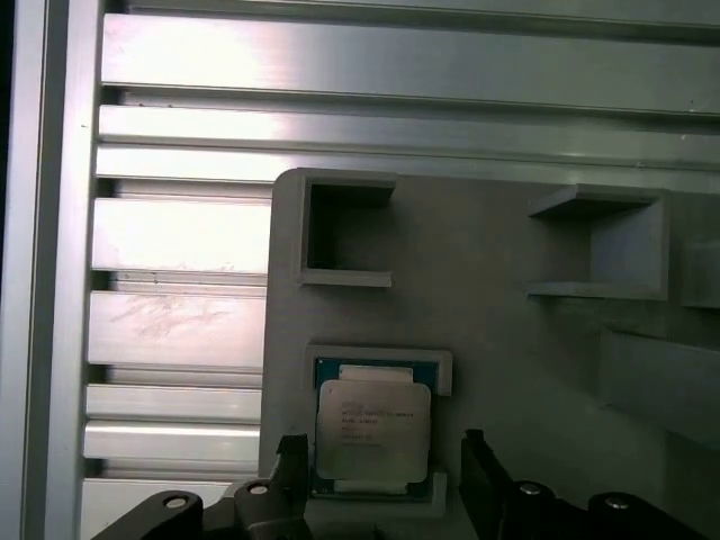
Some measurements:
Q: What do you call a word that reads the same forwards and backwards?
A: A palindrome
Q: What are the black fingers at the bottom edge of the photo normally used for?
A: Gripping and picking up objects
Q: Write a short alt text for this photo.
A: Black gripper fingers on either side of a computer processor held in a grey fixture on a ridged metal surface.
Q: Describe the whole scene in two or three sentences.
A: A computer processor with a silvery metal lid sits in a holder on a grey plate, between two black gripper fingers. The plate has other raised, bracket-like holders that look empty. It rests on a shiny, ridged metal surface that catches a bright glare on the left.
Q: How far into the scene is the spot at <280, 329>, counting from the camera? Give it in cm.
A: 18.3
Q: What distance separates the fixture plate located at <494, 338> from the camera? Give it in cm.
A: 18.6
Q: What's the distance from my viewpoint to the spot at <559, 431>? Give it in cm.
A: 18.7
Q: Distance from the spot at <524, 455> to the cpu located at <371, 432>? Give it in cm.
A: 6.9
